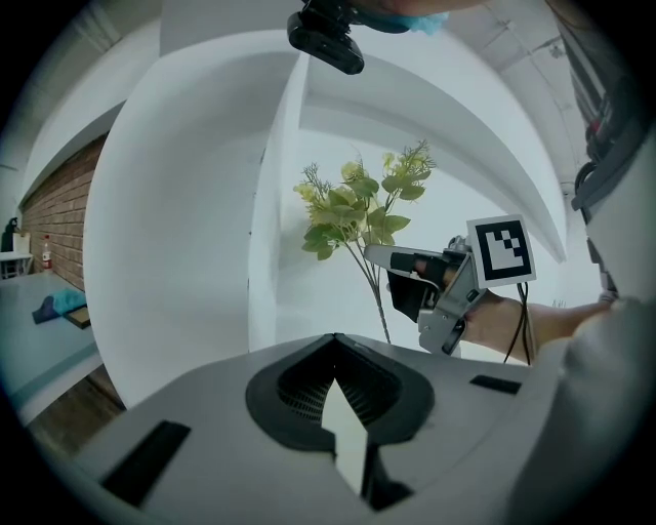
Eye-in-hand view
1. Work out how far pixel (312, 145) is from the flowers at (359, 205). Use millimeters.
Around 244 mm, point to point.
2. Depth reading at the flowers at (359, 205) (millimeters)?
Looks like 198 mm.
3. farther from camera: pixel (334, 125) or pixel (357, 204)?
Pixel (334, 125) sits farther back.
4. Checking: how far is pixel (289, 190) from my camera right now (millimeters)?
Around 307 mm.
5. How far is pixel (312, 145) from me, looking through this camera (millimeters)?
The depth is 314 mm.
